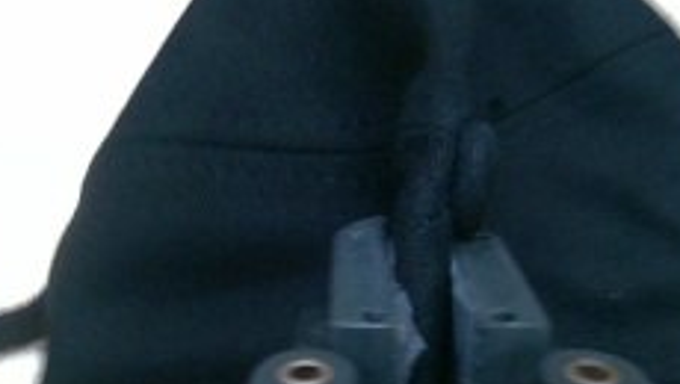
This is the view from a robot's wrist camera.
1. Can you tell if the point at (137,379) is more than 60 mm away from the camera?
Yes.
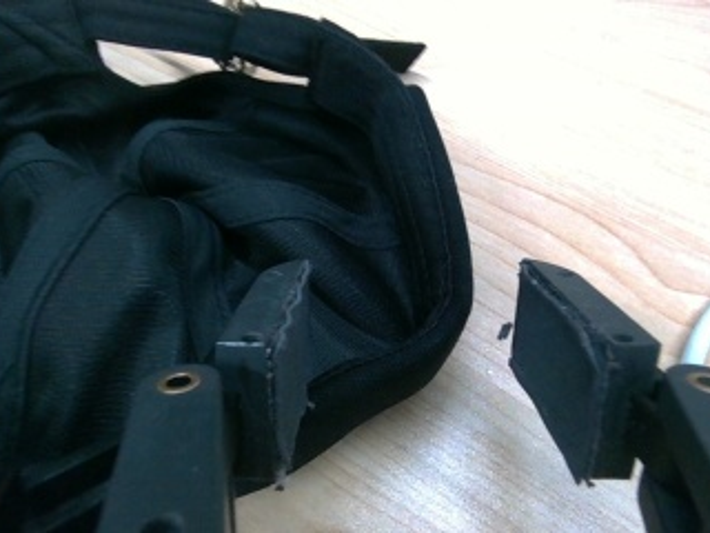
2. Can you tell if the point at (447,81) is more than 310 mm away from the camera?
No.
